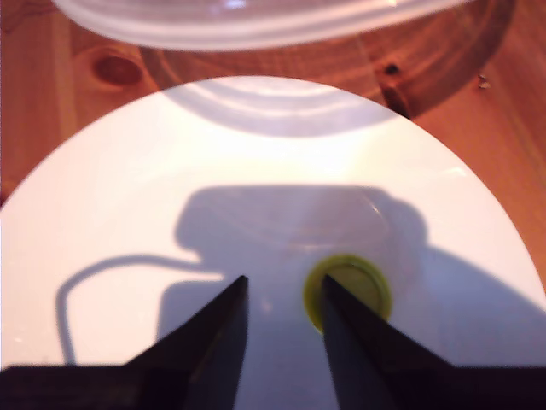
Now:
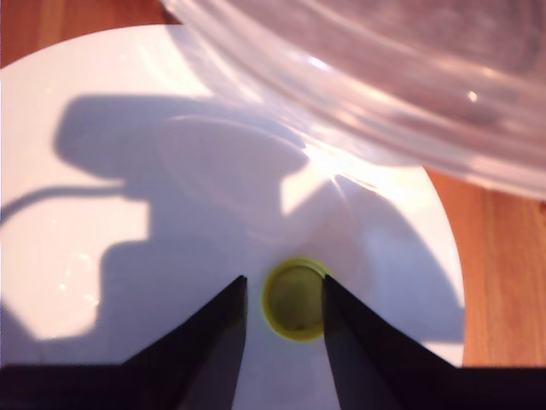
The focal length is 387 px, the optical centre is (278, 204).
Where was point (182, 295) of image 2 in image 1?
hidden
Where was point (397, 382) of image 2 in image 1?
on the gripper
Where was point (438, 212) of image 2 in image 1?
[463, 170]
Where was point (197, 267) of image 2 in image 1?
hidden
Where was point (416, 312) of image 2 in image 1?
[478, 284]
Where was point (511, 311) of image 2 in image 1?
out of view
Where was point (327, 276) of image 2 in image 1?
on the gripper
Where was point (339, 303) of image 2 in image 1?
on the gripper
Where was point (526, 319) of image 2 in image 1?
out of view
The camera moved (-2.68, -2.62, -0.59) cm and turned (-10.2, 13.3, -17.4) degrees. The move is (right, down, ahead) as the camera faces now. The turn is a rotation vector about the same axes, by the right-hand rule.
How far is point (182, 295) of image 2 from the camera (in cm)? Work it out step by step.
In image 1: hidden, so can't triangulate
Depth ≈ 14.4 cm
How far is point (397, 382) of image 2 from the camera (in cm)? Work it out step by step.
In image 1: it moves with the camera, so can't triangulate
Depth ≈ 7.0 cm
